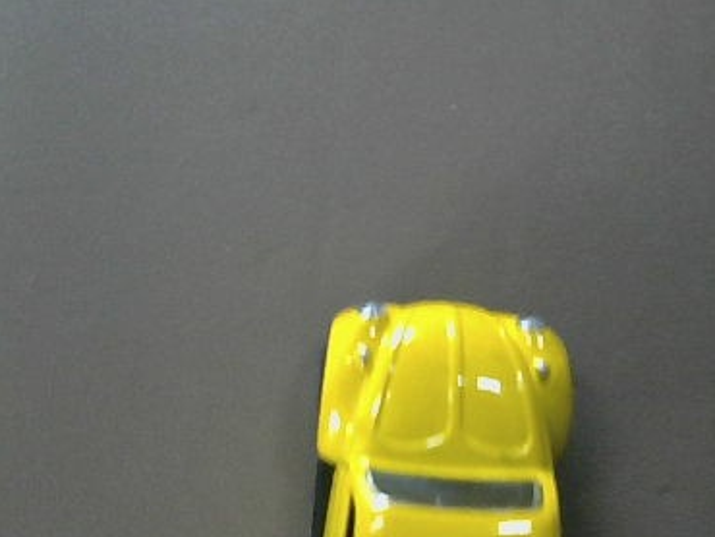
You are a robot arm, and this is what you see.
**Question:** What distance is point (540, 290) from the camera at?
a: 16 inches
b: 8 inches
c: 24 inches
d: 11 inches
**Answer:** b

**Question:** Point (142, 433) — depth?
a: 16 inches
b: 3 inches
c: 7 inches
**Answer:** c

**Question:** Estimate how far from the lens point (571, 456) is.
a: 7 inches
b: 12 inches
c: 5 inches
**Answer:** a

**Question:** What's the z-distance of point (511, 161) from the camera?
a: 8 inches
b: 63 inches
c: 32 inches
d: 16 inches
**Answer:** a

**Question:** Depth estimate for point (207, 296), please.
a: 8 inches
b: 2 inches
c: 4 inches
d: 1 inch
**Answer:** a

